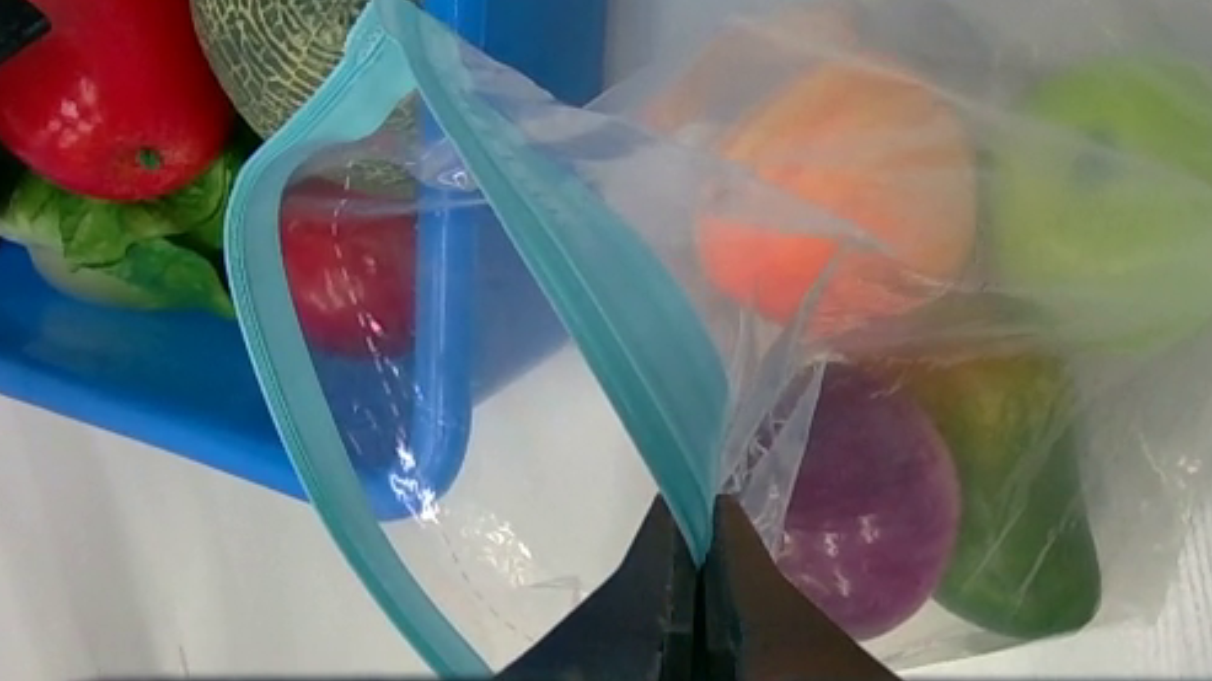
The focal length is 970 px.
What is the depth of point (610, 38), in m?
0.364
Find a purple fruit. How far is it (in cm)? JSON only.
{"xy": [878, 497], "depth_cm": 24.7}
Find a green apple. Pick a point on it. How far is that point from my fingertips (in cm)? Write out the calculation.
Where the fingertips would meet: at (699, 512), depth ≈ 14.9 cm
Green apple: at (1129, 222), depth ≈ 26.0 cm
Forward = object depth - fingertip depth = 26.0 - 14.9 = 11.1 cm
Right of the fingertips ≈ 11.6 cm
Down from the fingertips ≈ -6.4 cm
Total distance = √(forward² + right² + down²) = √(11.1² + 11.6² + (-6.4)²) = 17.3 cm
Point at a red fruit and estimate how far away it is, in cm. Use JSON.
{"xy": [114, 106], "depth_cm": 30.6}
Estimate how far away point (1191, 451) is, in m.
0.312
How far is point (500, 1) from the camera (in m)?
0.261
